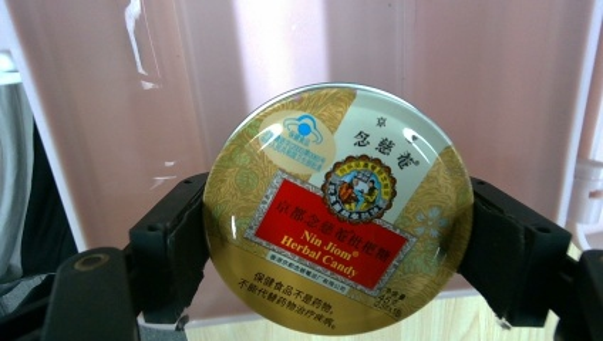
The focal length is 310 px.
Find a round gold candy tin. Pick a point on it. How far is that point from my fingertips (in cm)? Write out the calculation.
Where the fingertips would meet: pixel (325, 188), depth ≈ 11.2 cm
Round gold candy tin: pixel (337, 209), depth ≈ 7.2 cm
Ahead = object depth − fingertip depth = 7.2 − 11.2 = -4.0 cm
Right of the fingertips ≈ 0.0 cm
Down from the fingertips ≈ 0.3 cm
Straight-line distance = √(ahead² + right² + down²) = √((-4.0)² + 0.0² + 0.3²) = 4.0 cm
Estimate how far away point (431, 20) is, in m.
0.20
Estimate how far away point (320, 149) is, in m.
0.07
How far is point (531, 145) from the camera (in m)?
0.23
